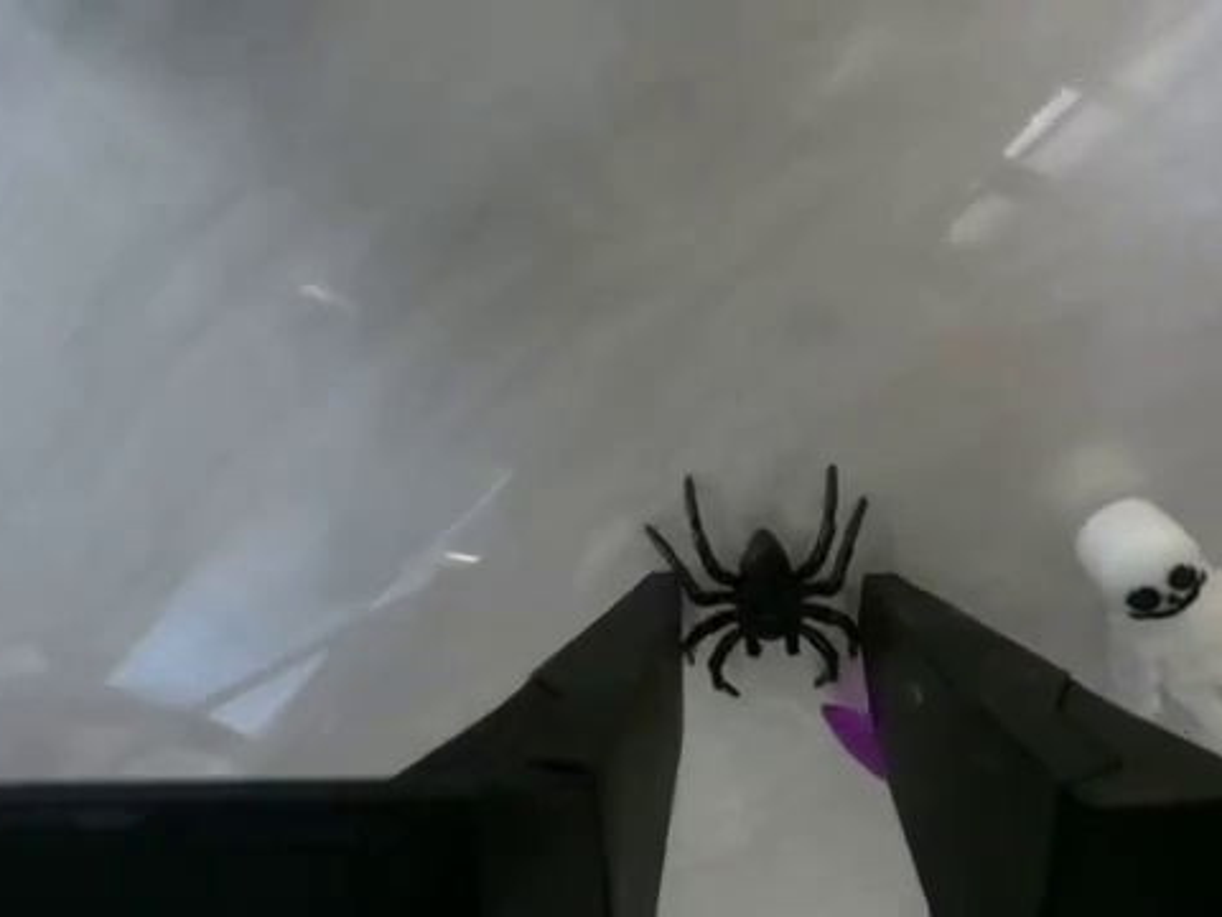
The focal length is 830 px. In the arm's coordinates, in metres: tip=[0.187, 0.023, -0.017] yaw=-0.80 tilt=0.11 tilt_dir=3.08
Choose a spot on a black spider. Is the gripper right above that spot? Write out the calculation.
Black spider: at (767, 592)
Where the gripper would land: (778, 611)
Gap right in the image ~ -0.001 m
Gap up in the image ~ 0.006 m
Image right, in the arm's axes = (cos(yaw), sin(yaw)) = (cos(-0.80), sin(-0.80)) = (0.697, -0.717)
Image up, in the arm's axes = (-sin(yaw), cos(yaw)) = (0.717, 0.697)
Move = gap right * image right + gap up * image up = -0.001 * (0.697, -0.717) + 0.006 * (0.717, 0.697) = (0.004, 0.005) m
Goal = tip + move = (0.187, 0.023) + (0.004, 0.005) = (0.191, 0.028) m
Distance to move = sqrt(0.004**2 + 0.005**2) = 0.006 m
Lined up (within 0.02 m)? 0.006 < 0.02, so yes
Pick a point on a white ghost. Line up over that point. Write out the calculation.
White ghost: at (1185, 612)
Where the gripper would land: (778, 611)
Gap right in the image ~ 0.047 m
Gap up in the image ~ 0.009 m
Image right, in the arm's axes = (cos(yaw), sin(yaw)) = (cos(-0.80), sin(-0.80)) = (0.697, -0.717)
Image up, in the arm's axes = (-sin(yaw), cos(yaw)) = (0.717, 0.697)
Move = gap right * image right + gap up * image up = 0.047 * (0.697, -0.717) + 0.009 * (0.717, 0.697) = (0.039, -0.027) m
Goal = tip + move = (0.187, 0.023) + (0.039, -0.027) = (0.226, -0.004) m
Distance to move = sqrt(0.039**2 + (-0.027)**2) = 0.047 m
Lined up already (within 0.02 m)? 0.047 >= 0.02, so no
